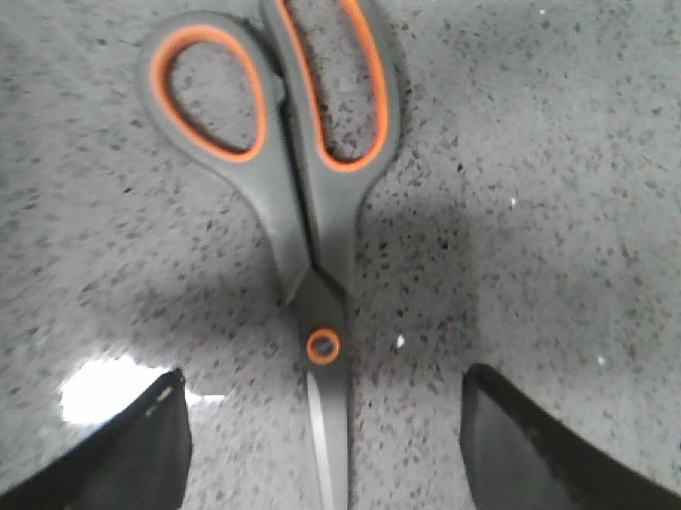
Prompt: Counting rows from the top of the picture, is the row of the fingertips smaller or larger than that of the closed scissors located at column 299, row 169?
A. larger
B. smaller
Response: A.

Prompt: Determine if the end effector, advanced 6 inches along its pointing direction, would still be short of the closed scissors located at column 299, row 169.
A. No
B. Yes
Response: A.

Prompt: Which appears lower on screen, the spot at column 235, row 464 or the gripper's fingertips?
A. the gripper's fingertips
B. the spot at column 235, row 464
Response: B.

